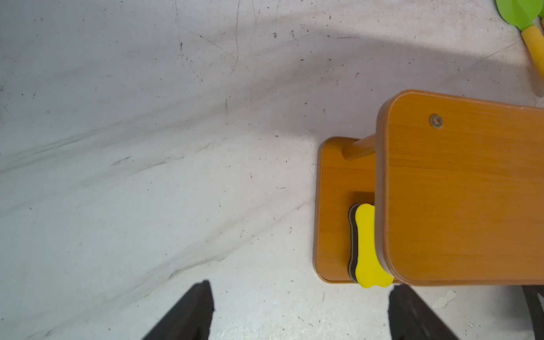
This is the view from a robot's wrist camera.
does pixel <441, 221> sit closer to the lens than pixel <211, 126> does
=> Yep.
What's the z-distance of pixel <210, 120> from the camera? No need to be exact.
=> 271 millimeters.
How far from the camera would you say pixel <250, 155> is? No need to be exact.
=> 271 millimeters.
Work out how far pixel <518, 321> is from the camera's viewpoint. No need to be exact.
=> 282 millimeters.
